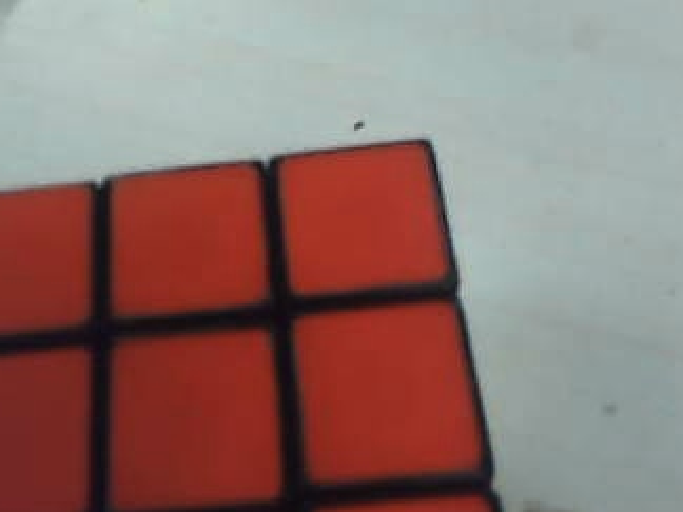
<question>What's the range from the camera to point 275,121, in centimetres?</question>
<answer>About 17.4 centimetres.</answer>
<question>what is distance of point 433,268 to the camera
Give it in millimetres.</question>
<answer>That's 101 millimetres.</answer>
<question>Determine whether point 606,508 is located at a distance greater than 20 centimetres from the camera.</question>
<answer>No.</answer>
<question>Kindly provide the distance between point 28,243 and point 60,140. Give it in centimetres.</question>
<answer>~7.7 centimetres</answer>
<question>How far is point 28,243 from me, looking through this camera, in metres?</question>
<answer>0.101 metres, roughly.</answer>
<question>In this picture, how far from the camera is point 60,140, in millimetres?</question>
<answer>That's 173 millimetres.</answer>
